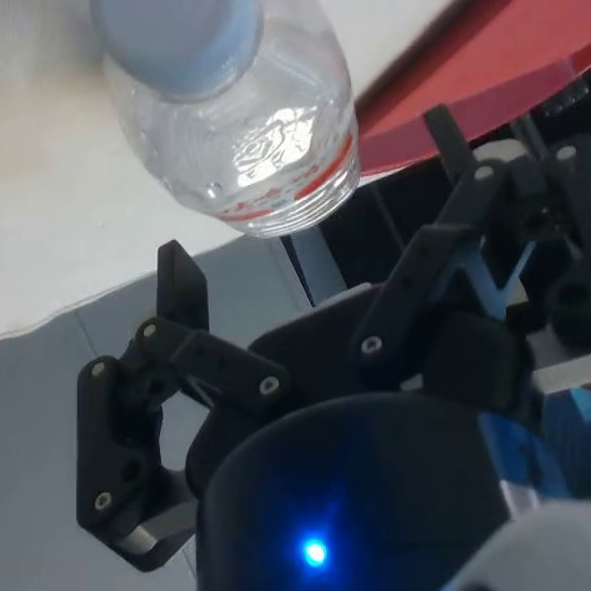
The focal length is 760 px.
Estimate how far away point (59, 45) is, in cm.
21.2
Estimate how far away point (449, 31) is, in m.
0.37
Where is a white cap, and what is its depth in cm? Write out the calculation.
Pixel: (183, 46)
Endpoints: (106, 48), (255, 48)
Apparent size = 255 - 106 = 149 px
Actual size ≈ 3.0 cm
Depth = focal length × actual size / apparent size = 760 × 3.0 / 149 = 15.3 cm
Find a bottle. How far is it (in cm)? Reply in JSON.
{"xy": [233, 96], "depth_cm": 17.4}
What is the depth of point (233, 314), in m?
1.25
